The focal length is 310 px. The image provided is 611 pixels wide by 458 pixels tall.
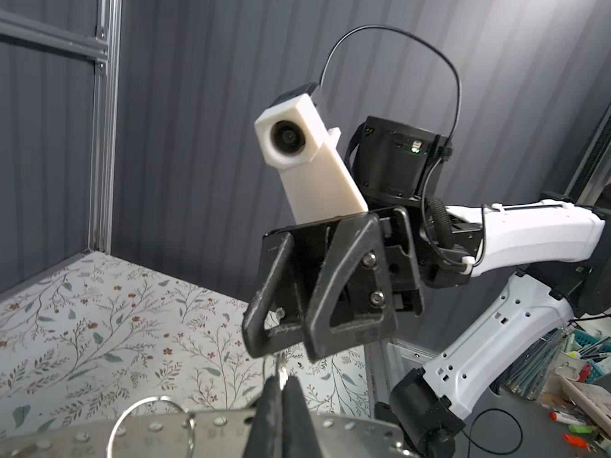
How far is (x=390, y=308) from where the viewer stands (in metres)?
0.18

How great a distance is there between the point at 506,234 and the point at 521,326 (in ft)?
0.49

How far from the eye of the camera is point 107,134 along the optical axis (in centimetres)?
69.8

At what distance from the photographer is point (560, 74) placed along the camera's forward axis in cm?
59.7

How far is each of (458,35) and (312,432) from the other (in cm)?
70.2

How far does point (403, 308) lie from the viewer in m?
0.21

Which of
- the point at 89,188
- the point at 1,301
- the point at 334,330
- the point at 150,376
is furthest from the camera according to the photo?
the point at 89,188

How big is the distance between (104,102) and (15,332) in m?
0.48

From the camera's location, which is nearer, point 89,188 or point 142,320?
point 142,320

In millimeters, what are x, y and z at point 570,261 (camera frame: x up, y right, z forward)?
(-36, 322, 408)

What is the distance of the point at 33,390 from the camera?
421 millimetres

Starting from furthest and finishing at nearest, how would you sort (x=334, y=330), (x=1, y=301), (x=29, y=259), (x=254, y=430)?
(x=29, y=259)
(x=1, y=301)
(x=334, y=330)
(x=254, y=430)

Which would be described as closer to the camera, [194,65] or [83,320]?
[83,320]

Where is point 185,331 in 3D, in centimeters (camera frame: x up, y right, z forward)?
(-19.2, -24.3, 60.8)

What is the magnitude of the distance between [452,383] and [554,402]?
0.49 meters

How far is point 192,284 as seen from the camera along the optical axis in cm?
74.3

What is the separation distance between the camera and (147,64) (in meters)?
0.66

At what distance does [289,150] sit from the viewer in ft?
0.61

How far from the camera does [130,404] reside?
44.9 centimetres

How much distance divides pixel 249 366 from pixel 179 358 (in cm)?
12.8

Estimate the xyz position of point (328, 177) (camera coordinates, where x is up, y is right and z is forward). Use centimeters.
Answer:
(3.1, 1.3, 19.4)

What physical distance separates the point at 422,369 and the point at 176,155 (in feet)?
2.12

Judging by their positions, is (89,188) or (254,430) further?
(89,188)
